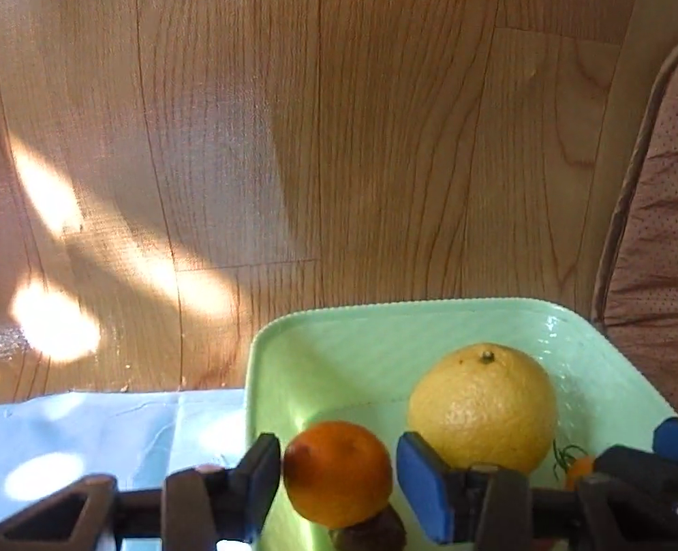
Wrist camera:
depth of the spot at 217,18: 0.223 m
the spot at 672,383 camera distance: 0.266 m
the spot at 57,452 depth (from camera): 0.224 m
the spot at 485,400 farther than the spot at 362,466 by: 0.056 m
measured depth of the spot at 148,123: 0.249 m
the spot at 291,116 distance from lens: 0.259 m
